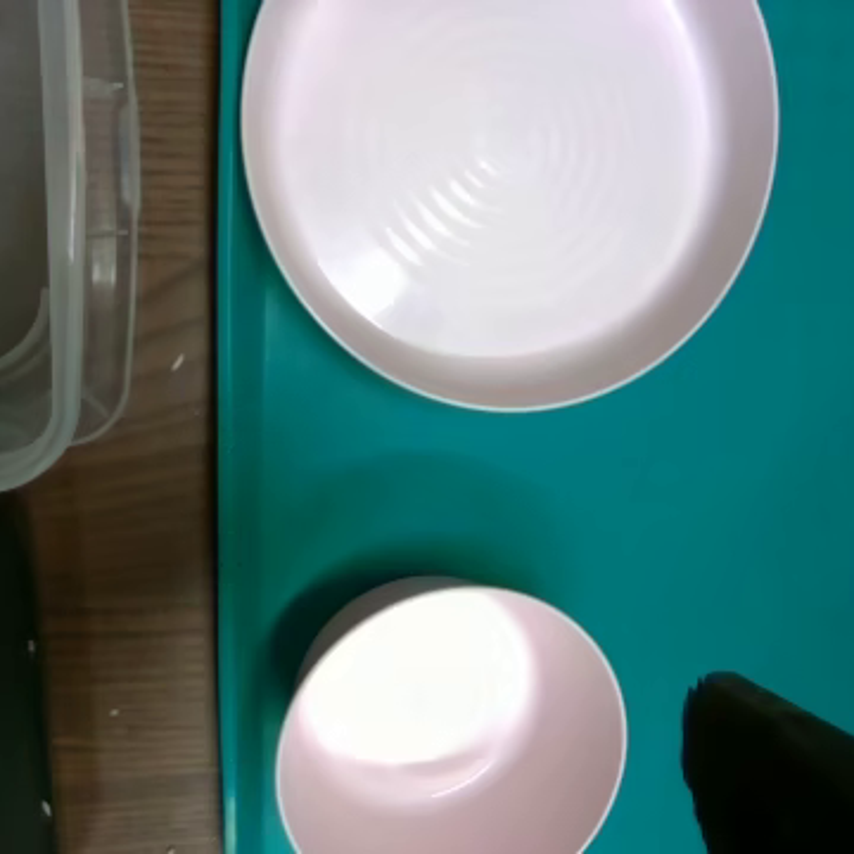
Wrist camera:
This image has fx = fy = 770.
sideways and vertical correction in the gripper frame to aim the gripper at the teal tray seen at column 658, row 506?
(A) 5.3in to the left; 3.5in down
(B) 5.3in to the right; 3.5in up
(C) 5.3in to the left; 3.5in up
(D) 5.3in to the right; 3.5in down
D
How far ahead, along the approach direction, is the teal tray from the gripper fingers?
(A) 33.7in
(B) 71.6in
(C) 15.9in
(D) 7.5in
D
